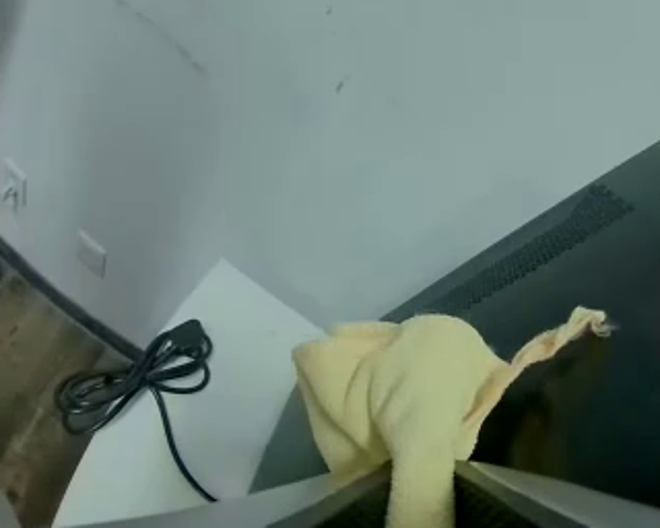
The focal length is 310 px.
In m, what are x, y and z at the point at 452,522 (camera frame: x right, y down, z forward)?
(0.037, 0.090, 0.079)

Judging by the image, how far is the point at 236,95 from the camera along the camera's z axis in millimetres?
433

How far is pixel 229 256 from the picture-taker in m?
0.59

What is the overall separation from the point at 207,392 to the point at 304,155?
33.0 centimetres

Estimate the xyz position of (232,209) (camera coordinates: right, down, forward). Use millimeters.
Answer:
(-163, -91, 538)

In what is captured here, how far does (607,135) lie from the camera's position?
293mm

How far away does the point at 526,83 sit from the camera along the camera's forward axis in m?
0.31

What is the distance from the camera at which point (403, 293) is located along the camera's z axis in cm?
52.9

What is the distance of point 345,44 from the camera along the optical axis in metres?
0.36

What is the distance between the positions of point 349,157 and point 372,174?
0.04 meters

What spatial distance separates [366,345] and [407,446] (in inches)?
1.86

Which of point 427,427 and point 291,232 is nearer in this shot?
point 427,427

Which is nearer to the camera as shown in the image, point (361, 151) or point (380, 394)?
point (380, 394)

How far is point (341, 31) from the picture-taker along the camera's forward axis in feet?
1.15

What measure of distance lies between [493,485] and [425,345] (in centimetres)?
5.8

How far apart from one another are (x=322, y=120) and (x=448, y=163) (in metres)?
0.18

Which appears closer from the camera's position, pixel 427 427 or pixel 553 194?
pixel 427 427

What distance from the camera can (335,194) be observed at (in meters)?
0.47

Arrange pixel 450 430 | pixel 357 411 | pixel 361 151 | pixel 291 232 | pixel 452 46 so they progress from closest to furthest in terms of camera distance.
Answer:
pixel 450 430 < pixel 357 411 < pixel 452 46 < pixel 361 151 < pixel 291 232

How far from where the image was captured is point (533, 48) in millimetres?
284

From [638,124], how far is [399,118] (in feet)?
1.05

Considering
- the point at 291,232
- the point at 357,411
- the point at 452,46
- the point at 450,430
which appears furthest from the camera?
the point at 291,232

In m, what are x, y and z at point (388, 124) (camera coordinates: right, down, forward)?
(0.068, -0.182, 0.394)
